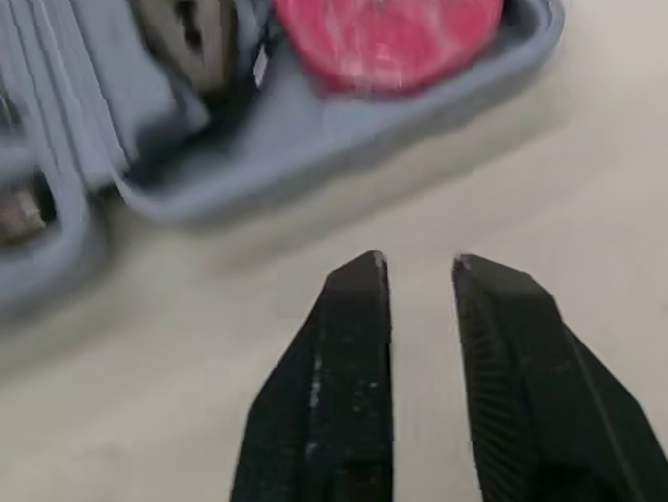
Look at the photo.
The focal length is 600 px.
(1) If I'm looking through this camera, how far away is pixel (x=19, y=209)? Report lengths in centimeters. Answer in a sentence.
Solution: From the lens, pixel (x=19, y=209) is about 16 centimeters away.
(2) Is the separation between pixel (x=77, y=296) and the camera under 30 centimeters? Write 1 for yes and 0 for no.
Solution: 1
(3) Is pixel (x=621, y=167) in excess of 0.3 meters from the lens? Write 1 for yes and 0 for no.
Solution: 0
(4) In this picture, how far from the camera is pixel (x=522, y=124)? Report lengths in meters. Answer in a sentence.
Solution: Pixel (x=522, y=124) appears at a camera distance of 0.16 meters.
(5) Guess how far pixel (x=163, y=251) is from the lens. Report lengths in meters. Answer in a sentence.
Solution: In this image, the depth of pixel (x=163, y=251) is roughly 0.17 meters.
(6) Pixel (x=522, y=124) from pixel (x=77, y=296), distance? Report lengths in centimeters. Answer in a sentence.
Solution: The distance separating pixel (x=522, y=124) and pixel (x=77, y=296) is roughly 13 centimeters.
